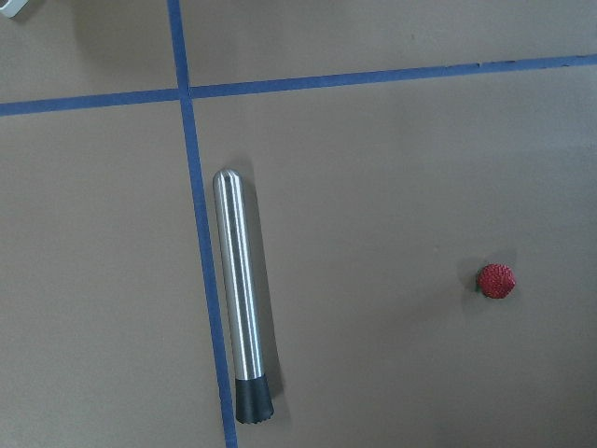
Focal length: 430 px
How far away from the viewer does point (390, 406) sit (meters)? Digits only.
0.396
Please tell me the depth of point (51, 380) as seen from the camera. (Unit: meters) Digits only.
0.357
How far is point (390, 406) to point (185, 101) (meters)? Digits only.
0.325
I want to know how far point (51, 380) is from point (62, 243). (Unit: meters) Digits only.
0.114
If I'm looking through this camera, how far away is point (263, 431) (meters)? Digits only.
0.381
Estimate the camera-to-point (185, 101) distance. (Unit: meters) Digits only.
0.366
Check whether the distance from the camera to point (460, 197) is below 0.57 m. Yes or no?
Yes.
